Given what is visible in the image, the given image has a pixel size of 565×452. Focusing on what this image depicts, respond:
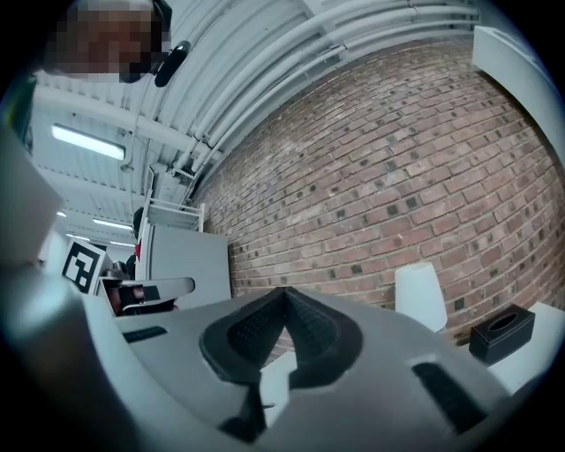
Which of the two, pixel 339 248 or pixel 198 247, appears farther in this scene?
pixel 198 247

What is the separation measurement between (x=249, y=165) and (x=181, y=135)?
121.0 cm

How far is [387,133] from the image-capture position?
45.2cm

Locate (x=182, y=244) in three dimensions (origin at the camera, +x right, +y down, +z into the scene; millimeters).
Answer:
(-612, 136, 670)

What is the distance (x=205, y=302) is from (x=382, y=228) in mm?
990

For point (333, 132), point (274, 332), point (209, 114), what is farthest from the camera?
point (209, 114)

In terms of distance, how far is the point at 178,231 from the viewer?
671 mm

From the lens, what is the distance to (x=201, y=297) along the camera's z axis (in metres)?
0.66

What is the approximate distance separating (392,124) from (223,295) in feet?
4.42

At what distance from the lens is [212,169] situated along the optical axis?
1.68m

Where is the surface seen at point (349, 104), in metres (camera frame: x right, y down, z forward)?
(0.372, -0.681, 0.584)

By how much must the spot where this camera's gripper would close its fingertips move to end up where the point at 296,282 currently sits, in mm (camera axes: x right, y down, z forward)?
(59, 247, 503)

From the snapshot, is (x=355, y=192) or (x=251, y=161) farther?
(x=251, y=161)

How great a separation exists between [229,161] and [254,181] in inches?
25.63

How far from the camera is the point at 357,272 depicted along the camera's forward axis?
46.1cm

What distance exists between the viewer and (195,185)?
2009 millimetres

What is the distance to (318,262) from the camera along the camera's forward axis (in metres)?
0.57

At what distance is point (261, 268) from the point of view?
764 millimetres

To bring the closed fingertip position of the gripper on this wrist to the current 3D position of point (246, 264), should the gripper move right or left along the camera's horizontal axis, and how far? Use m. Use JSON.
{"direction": "left", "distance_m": 0.253}

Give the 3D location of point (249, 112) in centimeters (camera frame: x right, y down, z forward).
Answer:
(-31.4, -94.8, 95.1)

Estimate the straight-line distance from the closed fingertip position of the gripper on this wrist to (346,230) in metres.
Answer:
0.49

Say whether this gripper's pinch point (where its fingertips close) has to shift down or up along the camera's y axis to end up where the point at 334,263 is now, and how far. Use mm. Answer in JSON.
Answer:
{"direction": "down", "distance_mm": 124}

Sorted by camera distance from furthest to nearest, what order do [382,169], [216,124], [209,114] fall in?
[216,124], [209,114], [382,169]

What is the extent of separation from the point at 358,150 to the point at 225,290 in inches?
43.71

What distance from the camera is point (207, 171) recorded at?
1800mm

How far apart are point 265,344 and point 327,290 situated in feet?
1.72
